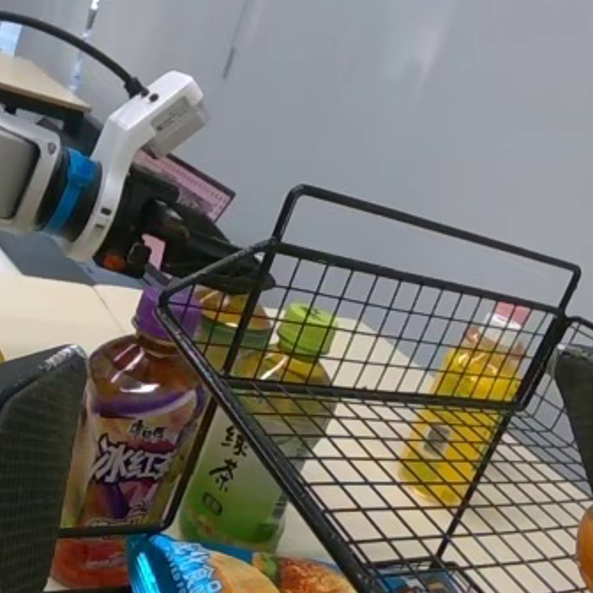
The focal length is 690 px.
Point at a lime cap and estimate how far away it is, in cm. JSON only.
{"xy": [306, 330], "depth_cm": 36.3}
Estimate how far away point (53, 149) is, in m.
0.360
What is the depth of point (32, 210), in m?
0.361
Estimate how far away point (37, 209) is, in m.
0.362
